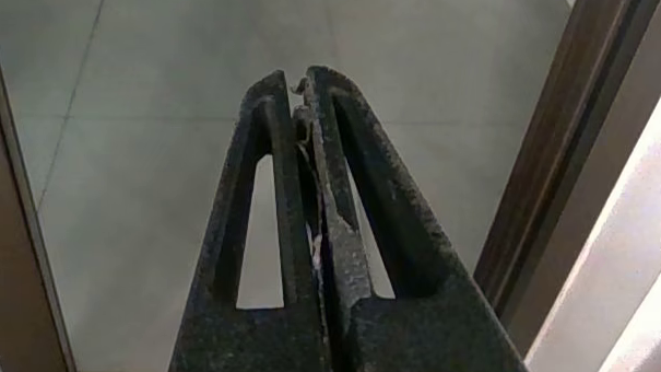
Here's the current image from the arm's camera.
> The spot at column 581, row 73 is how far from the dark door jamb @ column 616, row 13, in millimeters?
81
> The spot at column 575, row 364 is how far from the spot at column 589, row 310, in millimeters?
98
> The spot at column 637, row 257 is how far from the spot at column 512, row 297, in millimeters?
240
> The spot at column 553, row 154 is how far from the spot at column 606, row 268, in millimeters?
149
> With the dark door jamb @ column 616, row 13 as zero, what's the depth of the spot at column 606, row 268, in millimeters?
199
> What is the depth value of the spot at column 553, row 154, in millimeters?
806
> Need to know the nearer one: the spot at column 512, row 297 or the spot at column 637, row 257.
spot at column 637, row 257
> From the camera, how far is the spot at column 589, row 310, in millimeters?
904
